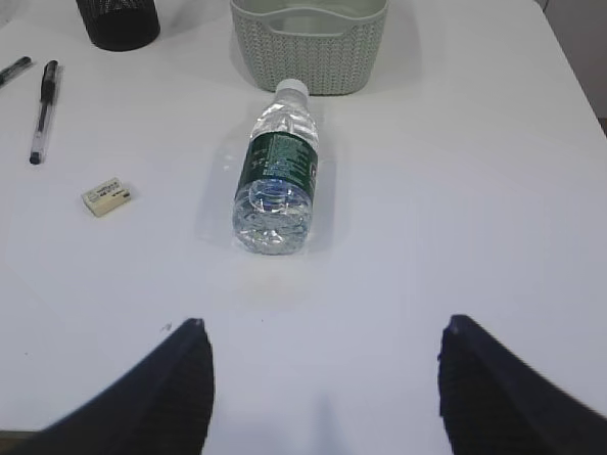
As seen by the hand camera, should the hand move up or down to line up on the basket at (x=310, y=46)?
up
How far should I advance the hand so its fingertips are level with the basket at (x=310, y=46) in inches?
15.5
How far laterally do the gripper fingers have to travel to be aligned with the basket at (x=310, y=46) in inches? Count left as positive.
+0.2
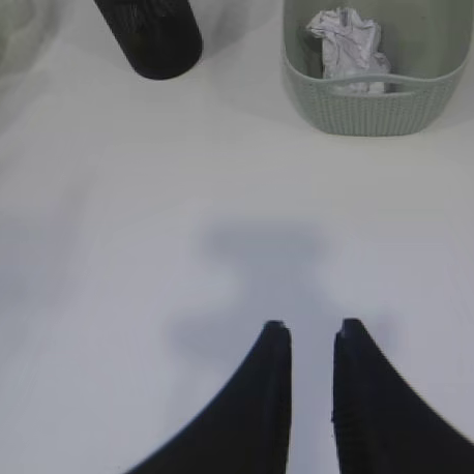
As seen by the hand camera, should the hand move up or down to line up on the crumpled paper at (x=345, y=40)?
up
How far should I advance the hand so its fingertips are level with the crumpled paper at (x=345, y=40) in inches?
15.1
How far laterally do the gripper fingers have to travel to be aligned with the crumpled paper at (x=345, y=40) in inches? Positive means left.
-1.6
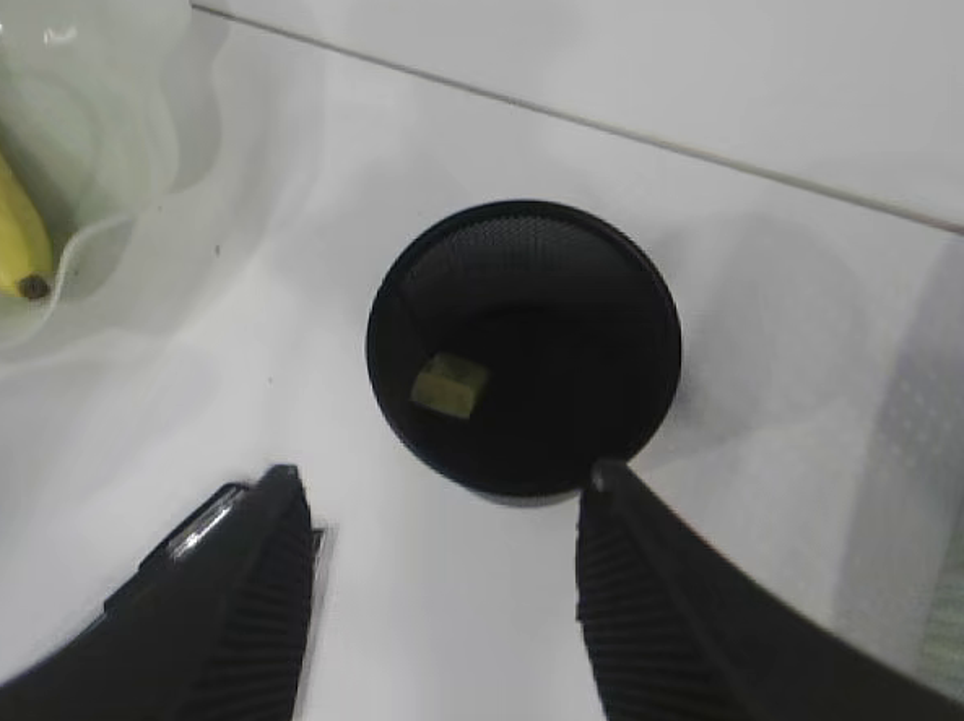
How far should I advance the hand so its fingertips are level with the pale yellow eraser at (x=451, y=387) in inches?
5.7
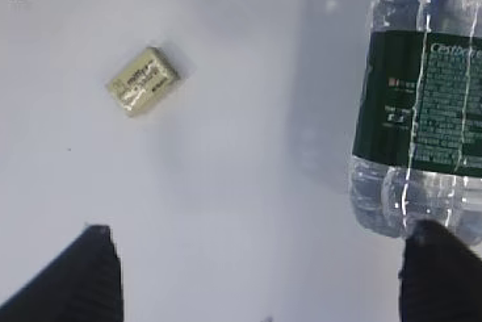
How far should I advance the hand so its fingertips are level with the eraser at (x=145, y=82) in inches?
8.0
